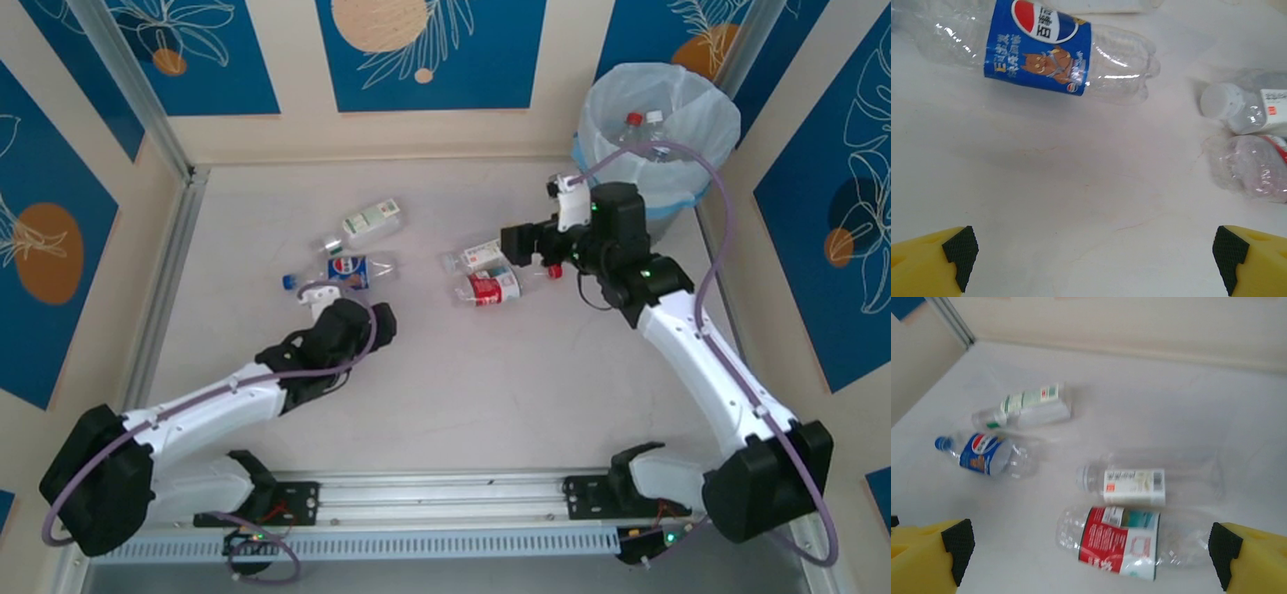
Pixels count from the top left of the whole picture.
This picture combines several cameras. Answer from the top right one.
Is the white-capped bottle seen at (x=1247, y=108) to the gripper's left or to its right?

Right

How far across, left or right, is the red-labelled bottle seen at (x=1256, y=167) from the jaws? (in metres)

Right: 0.154 metres

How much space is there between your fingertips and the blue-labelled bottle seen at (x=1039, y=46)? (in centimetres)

14.6 centimetres

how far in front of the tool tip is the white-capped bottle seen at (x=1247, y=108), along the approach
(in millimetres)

184 millimetres

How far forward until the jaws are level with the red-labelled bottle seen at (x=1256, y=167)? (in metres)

0.128 metres

